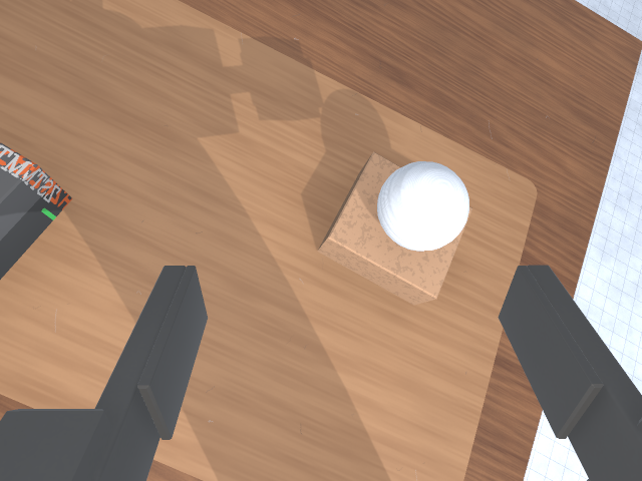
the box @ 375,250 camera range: 21 cm
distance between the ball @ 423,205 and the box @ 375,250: 4 cm
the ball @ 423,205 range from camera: 17 cm
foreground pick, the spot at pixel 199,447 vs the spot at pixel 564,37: The spot at pixel 199,447
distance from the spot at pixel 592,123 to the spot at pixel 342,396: 27 cm
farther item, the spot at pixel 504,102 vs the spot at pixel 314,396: The spot at pixel 504,102
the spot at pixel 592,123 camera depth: 30 cm
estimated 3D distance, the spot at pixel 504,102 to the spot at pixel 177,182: 23 cm
